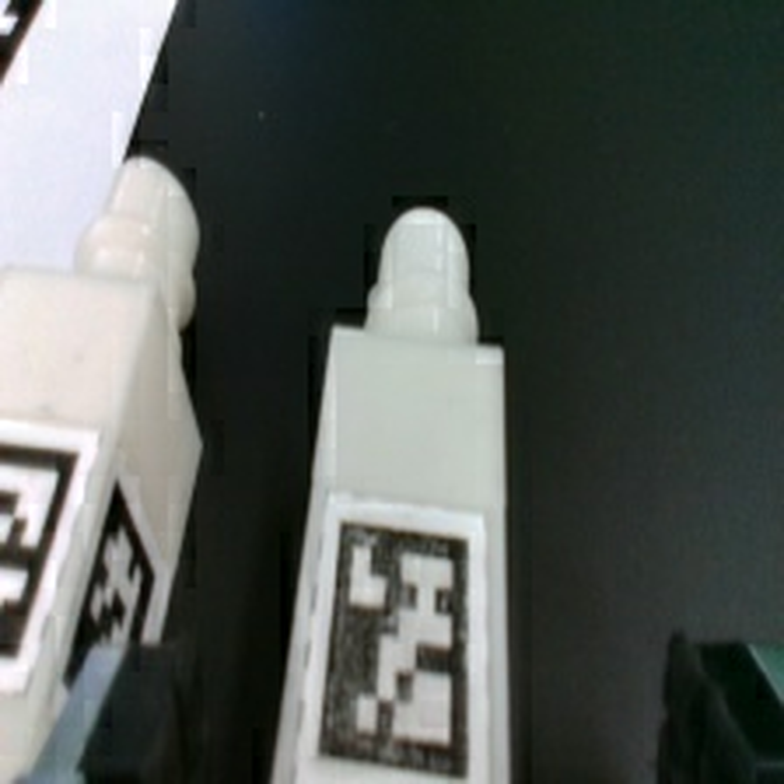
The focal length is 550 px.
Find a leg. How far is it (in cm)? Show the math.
Position in the image: (414, 456)
Opposite edges: (313, 497), (505, 497)
Span in pixels = 505 - 313 = 192 px
Actual span ≈ 3.0 cm
Depth = focal length · actual span / span in pixels = 550 · 3.0 / 192 = 8.6 cm
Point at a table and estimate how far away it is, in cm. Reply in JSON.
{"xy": [631, 211], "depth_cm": 15.3}
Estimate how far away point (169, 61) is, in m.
0.178
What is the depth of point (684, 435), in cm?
12.6
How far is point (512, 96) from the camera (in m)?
0.172
